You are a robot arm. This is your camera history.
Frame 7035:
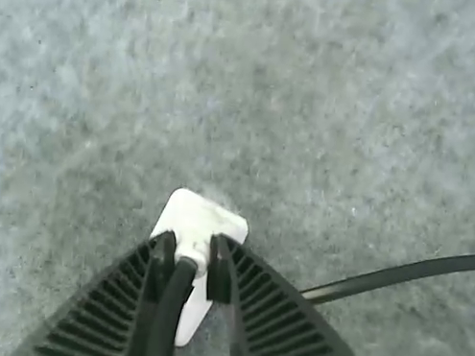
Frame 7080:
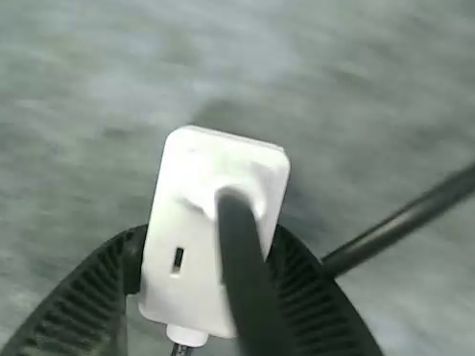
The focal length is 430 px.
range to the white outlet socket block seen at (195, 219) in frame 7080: 11.0cm
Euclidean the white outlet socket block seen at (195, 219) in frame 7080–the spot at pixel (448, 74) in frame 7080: 9.0cm
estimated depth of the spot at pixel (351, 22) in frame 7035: 18.6cm
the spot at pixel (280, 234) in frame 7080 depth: 12.4cm
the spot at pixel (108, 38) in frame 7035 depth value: 17.9cm
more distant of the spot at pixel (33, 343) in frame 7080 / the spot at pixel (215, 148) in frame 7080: the spot at pixel (215, 148) in frame 7080
